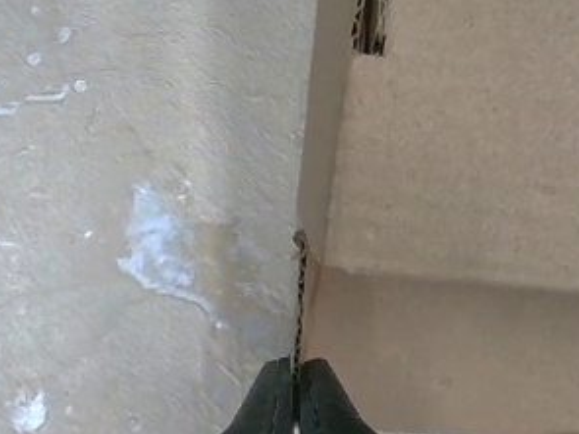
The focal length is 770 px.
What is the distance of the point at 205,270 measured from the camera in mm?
164

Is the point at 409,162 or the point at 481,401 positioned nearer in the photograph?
the point at 409,162

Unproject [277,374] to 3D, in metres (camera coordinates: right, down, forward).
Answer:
(-0.002, 0.027, 0.132)

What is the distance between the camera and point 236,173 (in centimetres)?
16.0

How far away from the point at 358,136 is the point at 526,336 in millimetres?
78

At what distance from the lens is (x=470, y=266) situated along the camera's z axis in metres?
0.113

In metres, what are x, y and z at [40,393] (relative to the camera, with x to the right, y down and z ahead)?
(-0.055, 0.039, 0.167)

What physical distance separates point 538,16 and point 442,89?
1.6 centimetres

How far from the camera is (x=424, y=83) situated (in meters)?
0.109

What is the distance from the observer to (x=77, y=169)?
6.28 inches

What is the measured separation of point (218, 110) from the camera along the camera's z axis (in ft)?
0.519

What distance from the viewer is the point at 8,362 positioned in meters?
0.166

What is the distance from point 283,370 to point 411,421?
47 millimetres

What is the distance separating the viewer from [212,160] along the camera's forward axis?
160mm

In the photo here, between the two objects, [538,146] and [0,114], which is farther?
[0,114]

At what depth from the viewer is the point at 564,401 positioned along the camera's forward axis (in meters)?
0.169

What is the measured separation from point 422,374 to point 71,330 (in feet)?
0.252

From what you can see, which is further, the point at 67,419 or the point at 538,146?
the point at 67,419

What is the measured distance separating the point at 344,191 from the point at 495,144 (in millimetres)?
22

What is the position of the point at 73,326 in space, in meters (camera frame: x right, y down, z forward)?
(-0.046, 0.024, 0.165)

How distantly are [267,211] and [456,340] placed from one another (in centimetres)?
4.9
